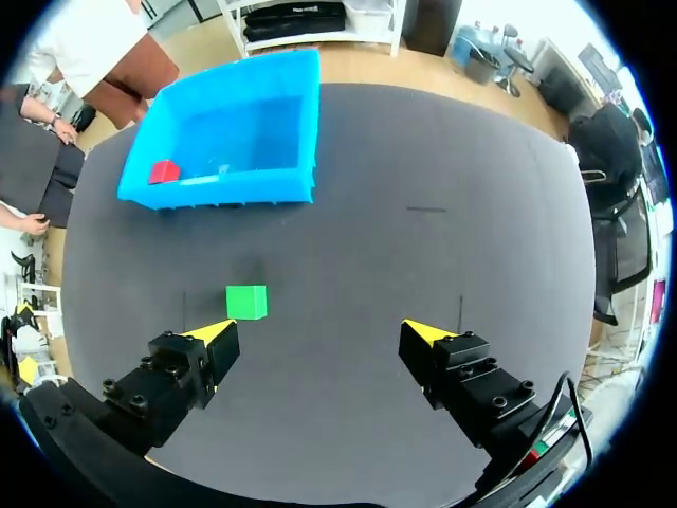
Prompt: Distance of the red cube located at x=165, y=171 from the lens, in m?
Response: Roughly 0.208 meters from the viewpoint.

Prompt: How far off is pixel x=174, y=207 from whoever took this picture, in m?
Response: It's 0.224 meters away.

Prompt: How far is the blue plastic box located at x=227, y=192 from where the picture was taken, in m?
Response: 0.186 meters.

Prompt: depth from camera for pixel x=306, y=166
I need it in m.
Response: 0.155 meters.

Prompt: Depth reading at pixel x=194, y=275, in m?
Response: I'd say 0.221 meters.

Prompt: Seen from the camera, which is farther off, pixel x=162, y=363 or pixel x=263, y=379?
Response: The more distant is pixel x=263, y=379.

